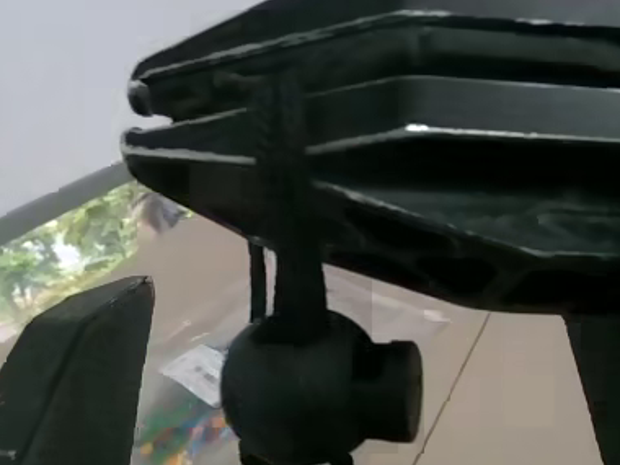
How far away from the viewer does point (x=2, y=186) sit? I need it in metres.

approximately 0.661m

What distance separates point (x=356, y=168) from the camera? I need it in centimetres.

approximately 6.3cm

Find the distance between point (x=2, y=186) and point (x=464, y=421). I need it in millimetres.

approximately 540mm

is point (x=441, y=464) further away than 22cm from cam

yes

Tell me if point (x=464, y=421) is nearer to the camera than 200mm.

no

